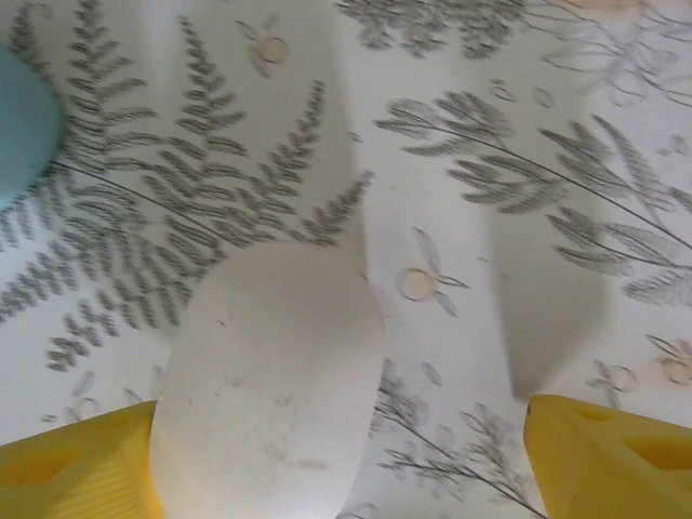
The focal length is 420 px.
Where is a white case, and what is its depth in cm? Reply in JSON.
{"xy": [270, 380], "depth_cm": 8.4}
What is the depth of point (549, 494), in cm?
8.5
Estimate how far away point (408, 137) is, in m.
0.108
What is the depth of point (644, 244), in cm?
10.1
